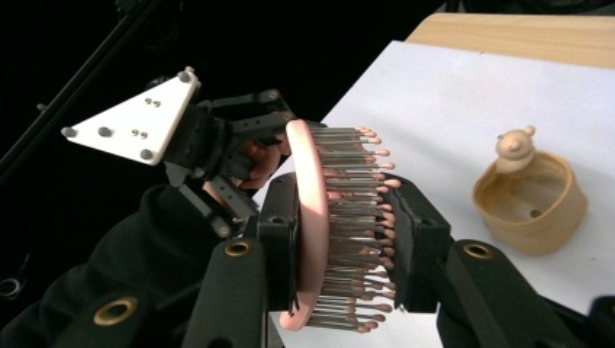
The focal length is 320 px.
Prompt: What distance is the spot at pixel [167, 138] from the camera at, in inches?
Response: 8.0 in

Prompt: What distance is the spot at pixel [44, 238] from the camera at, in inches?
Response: 43.2 in

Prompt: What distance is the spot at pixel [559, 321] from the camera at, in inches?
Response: 1.9 in

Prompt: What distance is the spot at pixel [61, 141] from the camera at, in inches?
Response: 37.7 in

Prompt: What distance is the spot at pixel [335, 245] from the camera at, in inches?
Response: 3.6 in

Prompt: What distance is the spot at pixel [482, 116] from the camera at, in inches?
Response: 16.2 in

